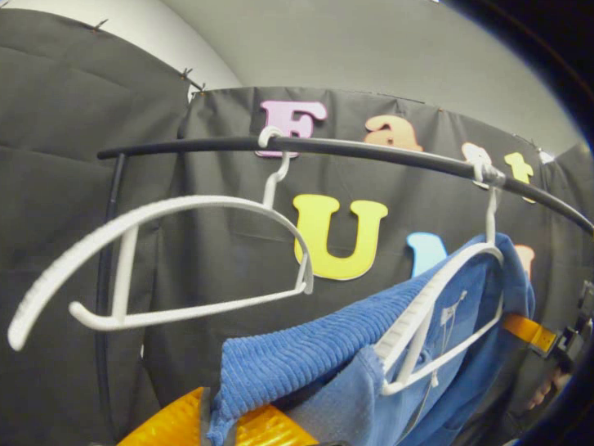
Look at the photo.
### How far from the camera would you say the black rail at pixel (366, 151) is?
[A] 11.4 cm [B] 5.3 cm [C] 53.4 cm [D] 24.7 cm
D

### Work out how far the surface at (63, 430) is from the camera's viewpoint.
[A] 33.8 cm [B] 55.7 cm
A

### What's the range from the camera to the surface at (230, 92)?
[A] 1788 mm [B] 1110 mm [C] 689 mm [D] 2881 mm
B

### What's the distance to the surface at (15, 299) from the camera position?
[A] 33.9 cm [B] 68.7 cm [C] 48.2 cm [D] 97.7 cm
A

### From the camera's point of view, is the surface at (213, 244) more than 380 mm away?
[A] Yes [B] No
A

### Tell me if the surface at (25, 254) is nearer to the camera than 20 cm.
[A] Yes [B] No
B

